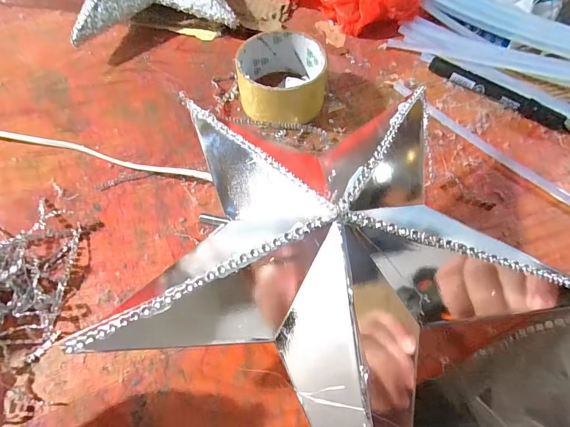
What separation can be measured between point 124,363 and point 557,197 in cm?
35.4

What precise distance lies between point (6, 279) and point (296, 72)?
0.991 ft

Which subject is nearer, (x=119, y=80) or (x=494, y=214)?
(x=494, y=214)

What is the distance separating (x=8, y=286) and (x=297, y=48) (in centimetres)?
30.6

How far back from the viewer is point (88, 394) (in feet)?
0.699

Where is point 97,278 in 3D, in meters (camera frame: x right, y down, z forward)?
(-0.138, 0.048, 0.250)

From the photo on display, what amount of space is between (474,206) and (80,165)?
33.8 cm

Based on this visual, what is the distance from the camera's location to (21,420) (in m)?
0.206

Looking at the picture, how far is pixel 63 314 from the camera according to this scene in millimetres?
236

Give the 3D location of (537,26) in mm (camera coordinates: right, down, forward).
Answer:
(264, -196, 355)

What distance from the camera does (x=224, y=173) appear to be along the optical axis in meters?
0.203

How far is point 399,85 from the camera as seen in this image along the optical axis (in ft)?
1.135

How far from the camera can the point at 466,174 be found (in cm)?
29.4

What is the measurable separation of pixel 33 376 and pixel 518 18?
53.3 centimetres

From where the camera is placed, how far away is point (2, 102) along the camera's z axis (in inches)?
13.38

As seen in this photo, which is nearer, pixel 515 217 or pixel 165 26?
pixel 515 217

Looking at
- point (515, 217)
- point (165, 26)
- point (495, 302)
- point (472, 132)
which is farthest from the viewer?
point (165, 26)

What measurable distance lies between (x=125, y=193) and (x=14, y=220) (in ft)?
0.288

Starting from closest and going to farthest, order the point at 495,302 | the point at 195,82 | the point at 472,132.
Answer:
the point at 495,302 < the point at 472,132 < the point at 195,82

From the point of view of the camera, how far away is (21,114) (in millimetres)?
332

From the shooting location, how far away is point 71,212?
27.7 cm

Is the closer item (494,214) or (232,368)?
(232,368)

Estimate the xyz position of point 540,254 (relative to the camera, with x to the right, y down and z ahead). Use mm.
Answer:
(194, 31, 259)
